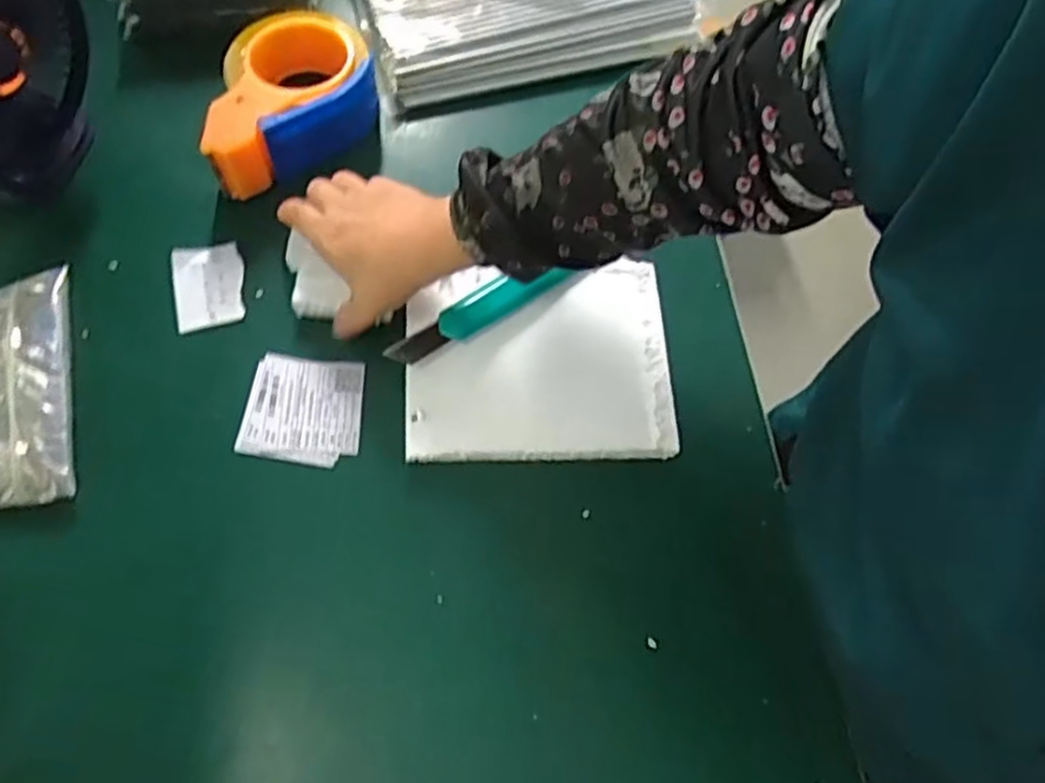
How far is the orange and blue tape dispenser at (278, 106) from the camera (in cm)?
54.4
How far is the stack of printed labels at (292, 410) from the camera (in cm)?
47.5
